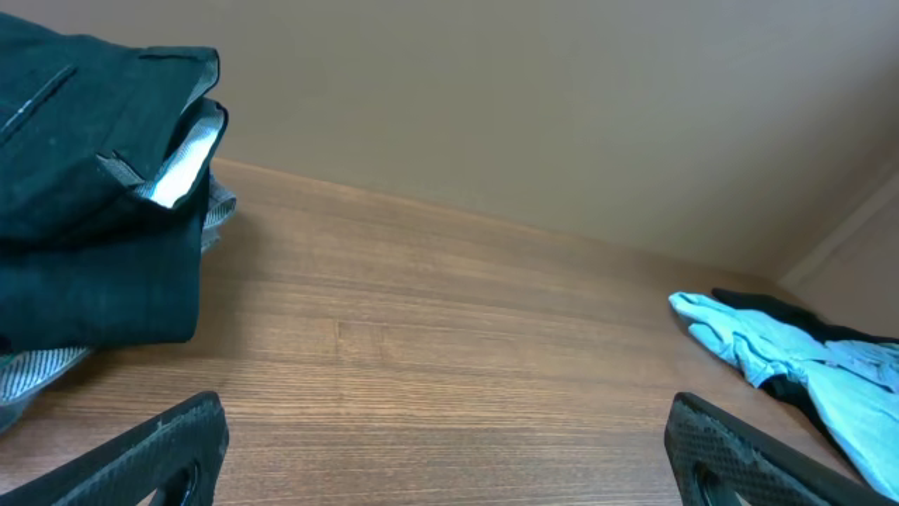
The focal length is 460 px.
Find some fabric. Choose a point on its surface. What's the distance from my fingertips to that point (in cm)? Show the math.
Where the fingertips would meet: at (445, 415), depth ≈ 9.5 cm
Fabric: at (788, 314), depth ≈ 76.1 cm
Ahead = object depth - fingertip depth = 76.1 - 9.5 = 66.6 cm
Right of the fingertips ≈ 57.2 cm
Down from the fingertips ≈ 6.7 cm
Distance = √(ahead² + right² + down²) = √(66.6² + 57.2² + 6.7²) = 88.0 cm
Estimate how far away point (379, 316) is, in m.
0.401
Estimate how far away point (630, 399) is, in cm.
42.6
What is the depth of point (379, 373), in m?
0.345
